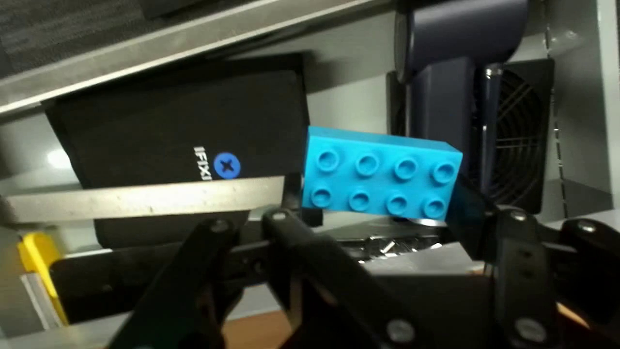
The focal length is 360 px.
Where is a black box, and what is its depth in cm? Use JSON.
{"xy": [184, 121], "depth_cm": 30.3}
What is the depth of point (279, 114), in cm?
29.8
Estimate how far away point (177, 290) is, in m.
0.086
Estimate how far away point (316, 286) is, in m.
0.086
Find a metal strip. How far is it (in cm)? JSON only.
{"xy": [145, 198], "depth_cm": 31.6}
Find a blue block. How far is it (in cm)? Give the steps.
Location: (380, 177)
Edge pixels: (305, 166), (454, 183)
Size in pixels = √((454 - 305)² + (183 - 166)²) = 150 px
True size ≈ 6.5 cm
Depth = focal length × true size / size in pixels = 360 × 6.5 / 150 = 15.6 cm
